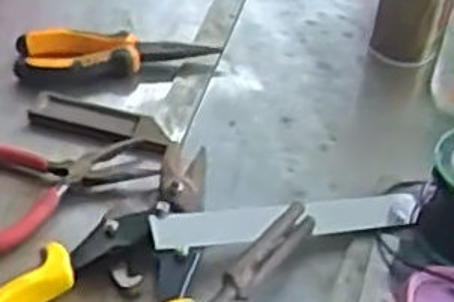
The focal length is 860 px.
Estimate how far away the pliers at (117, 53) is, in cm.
67.7
